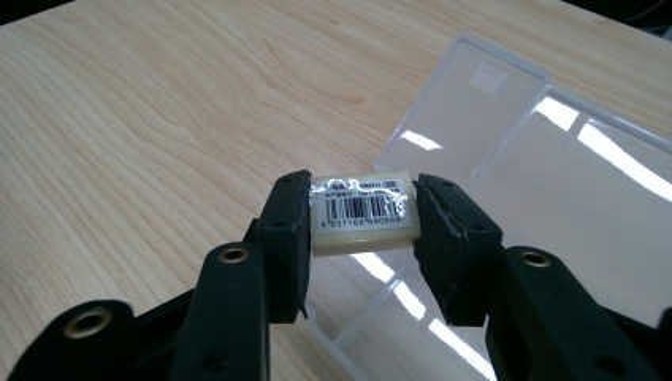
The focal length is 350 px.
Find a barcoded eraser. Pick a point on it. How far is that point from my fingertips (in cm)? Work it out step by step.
Where the fingertips would meet: pixel (362, 210), depth ~ 11.2 cm
Barcoded eraser: pixel (365, 213), depth ~ 9.7 cm
Forward = object depth - fingertip depth = 9.7 - 11.2 = -1.5 cm
Right of the fingertips ~ 0.0 cm
Down from the fingertips ~ 0.0 cm
Total distance = sqrt(forward**2 + right**2 + down**2) = sqrt((-1.5)**2 + 0.0**2 + 0.0**2) = 1.5 cm
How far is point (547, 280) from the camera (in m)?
0.064
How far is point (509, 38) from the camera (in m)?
0.277
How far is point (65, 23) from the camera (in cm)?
26.9
